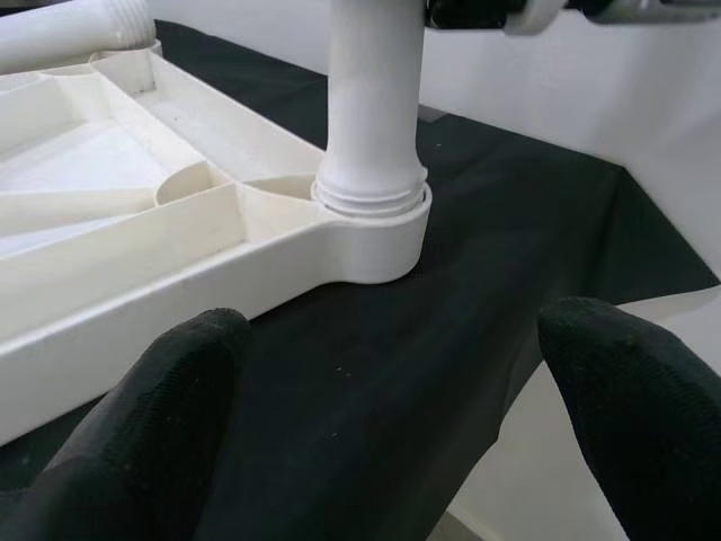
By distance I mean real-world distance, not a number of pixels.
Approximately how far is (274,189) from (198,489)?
179mm

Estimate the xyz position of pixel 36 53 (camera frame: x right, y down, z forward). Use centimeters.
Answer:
(-25.5, -16.4, 35.2)

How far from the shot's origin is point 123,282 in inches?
8.47

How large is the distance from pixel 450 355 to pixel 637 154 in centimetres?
24.6

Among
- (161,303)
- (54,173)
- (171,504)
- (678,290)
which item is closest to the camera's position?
(171,504)

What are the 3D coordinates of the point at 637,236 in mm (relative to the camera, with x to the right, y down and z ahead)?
(206, -24, 351)

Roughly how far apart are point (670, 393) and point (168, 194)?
0.721 feet

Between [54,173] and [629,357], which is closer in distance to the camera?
[629,357]

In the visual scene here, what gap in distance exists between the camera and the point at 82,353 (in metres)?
0.161

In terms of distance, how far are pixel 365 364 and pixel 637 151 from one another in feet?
0.930

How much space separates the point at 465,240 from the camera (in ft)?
0.860

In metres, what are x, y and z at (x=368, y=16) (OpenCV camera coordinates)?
(0.001, -0.090, 0.164)

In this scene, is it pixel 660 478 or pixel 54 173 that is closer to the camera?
pixel 660 478

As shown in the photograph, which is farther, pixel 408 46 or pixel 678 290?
pixel 678 290

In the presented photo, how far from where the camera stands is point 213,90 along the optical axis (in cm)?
34.5

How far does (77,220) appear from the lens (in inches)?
8.57

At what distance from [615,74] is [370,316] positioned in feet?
0.869

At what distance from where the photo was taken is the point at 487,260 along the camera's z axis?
0.251 meters

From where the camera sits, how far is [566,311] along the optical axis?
0.306 ft

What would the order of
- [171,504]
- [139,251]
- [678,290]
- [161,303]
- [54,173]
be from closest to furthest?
[171,504], [161,303], [139,251], [54,173], [678,290]

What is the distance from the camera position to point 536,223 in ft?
0.932

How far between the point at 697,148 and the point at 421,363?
26.8 cm

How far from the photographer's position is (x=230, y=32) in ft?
1.770
